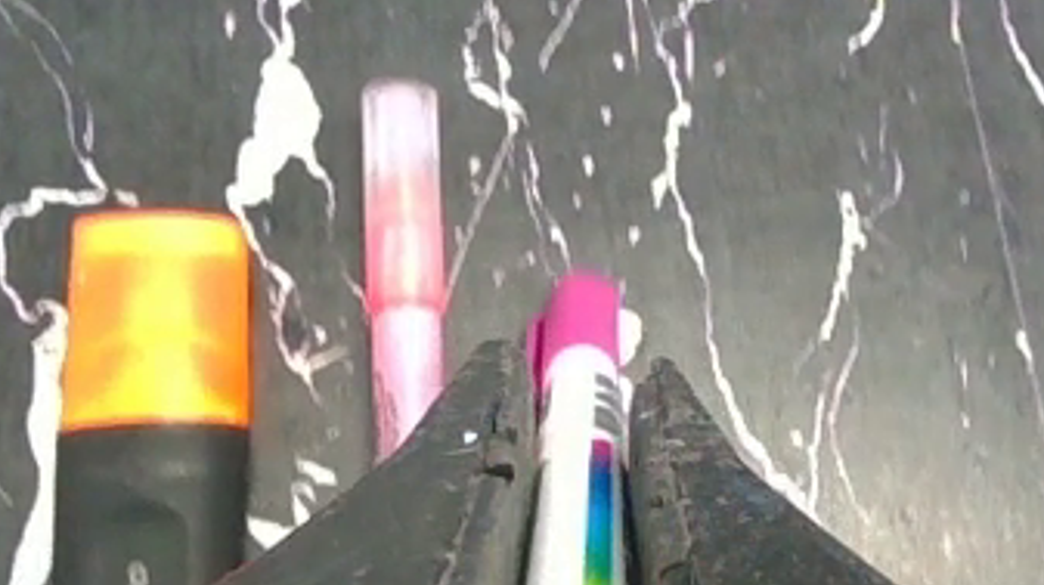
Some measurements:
(1) gripper aperture needed for the cap @ (156, 369)?
1. 26 mm
2. 48 mm
3. 90 mm
Solution: 1
(2) please estimate depth for the cap @ (156, 369)
1. 134 mm
2. 194 mm
Solution: 2
